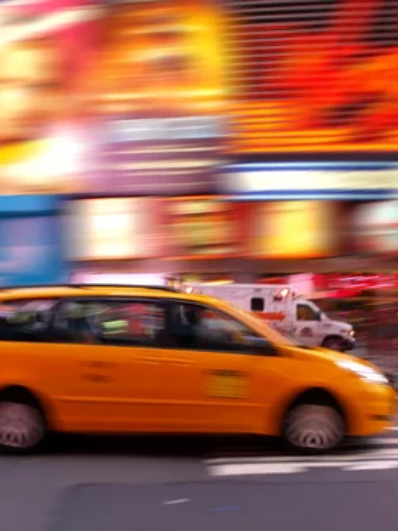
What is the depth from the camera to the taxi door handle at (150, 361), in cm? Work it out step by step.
Opposite edges: (136, 358), (161, 361)
Physical size across the view ≈ 24.3 cm
Size in pixels = √((161 - 136)² + (361 - 358)²) = 25 px
Focal length ≈ 880 px
Depth = focal length · physical size / size in pixels = 880 · 24.3 / 25 = 855.4 cm
